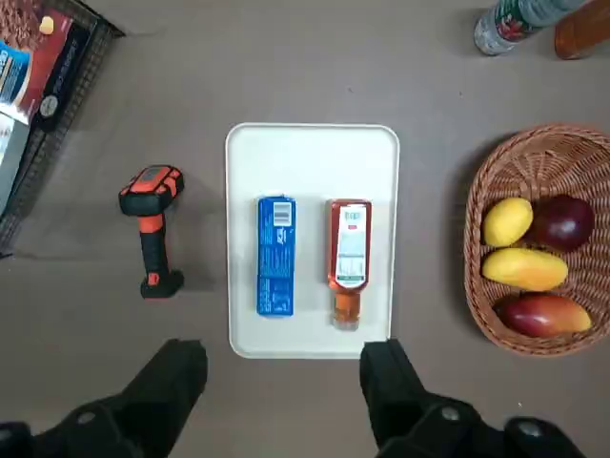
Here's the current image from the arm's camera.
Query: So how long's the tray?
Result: Roughly 14.9 inches at its longest.
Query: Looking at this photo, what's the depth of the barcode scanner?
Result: Roughly 19.6 inches.
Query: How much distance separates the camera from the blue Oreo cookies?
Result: About 21.0 inches from the camera.
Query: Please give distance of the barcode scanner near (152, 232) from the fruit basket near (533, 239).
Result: The distance is about 22.2 inches.
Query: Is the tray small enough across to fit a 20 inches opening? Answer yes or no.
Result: yes
